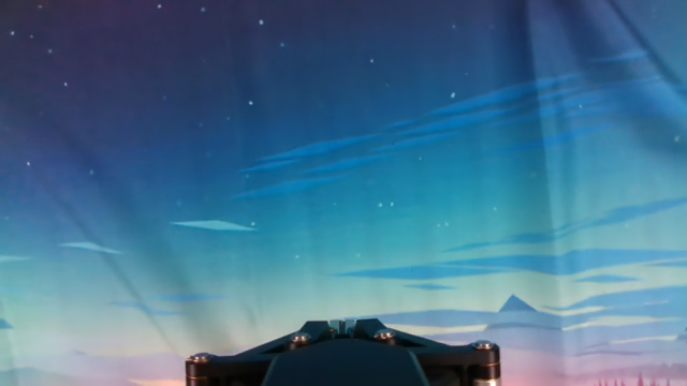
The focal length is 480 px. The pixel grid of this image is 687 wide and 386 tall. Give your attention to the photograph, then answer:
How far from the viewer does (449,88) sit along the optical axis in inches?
13.52

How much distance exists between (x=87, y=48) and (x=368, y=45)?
0.673ft

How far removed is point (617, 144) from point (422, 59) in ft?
0.486

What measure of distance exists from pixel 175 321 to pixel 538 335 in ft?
0.882

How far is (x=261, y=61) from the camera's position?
0.349 meters

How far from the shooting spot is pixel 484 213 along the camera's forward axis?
0.349 m

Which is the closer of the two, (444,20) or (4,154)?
(444,20)

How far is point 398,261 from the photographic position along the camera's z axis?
356 millimetres

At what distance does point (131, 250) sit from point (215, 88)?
5.38 inches

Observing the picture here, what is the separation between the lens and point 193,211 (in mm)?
361

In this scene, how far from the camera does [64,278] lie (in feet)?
1.214

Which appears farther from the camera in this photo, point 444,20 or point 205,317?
point 205,317

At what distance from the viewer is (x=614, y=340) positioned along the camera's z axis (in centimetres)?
35.1

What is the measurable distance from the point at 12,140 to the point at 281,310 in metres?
0.239

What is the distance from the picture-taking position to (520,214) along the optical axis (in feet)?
1.140

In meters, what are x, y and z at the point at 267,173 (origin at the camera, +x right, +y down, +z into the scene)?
(-0.059, -0.020, 0.355)

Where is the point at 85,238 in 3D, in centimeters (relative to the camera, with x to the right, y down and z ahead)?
(-19.7, 2.9, 36.7)

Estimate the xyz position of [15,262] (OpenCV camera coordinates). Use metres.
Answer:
(-0.254, 0.048, 0.371)

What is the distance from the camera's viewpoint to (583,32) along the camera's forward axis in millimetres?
334

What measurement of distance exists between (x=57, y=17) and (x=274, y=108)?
0.173 metres
